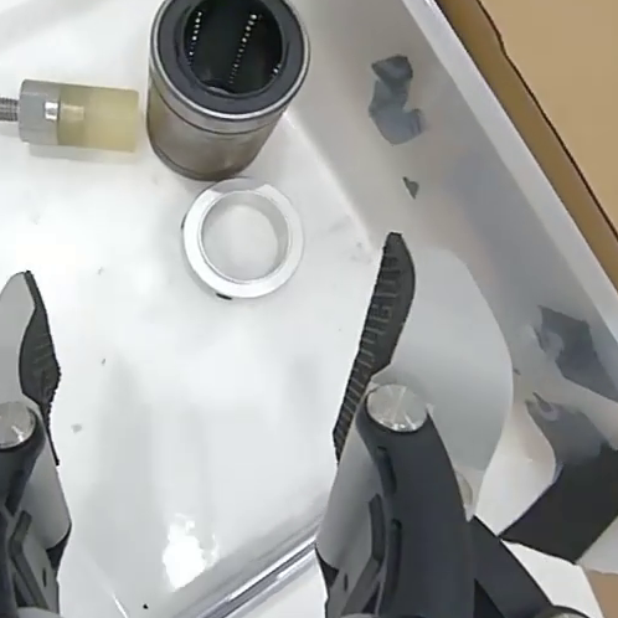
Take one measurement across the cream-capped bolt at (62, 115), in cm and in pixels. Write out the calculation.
Real size ≈ 2.4 cm
Edge pixels: (60, 145), (65, 84)
Apparent size = √((65 − 60)² + (145 − 84)²) = 61 px
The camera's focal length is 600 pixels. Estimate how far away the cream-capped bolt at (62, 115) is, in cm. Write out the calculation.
Depth = focal length × real size / apparent size = 600 × 2.4 / 61 = 23.6 cm
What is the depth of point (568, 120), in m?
0.23
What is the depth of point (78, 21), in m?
0.26
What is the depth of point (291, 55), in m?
0.20
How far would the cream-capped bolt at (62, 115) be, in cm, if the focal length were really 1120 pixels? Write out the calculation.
Depth = focal length × real size / apparent size = 1120 × 2.4 / 61 = 44.1 cm
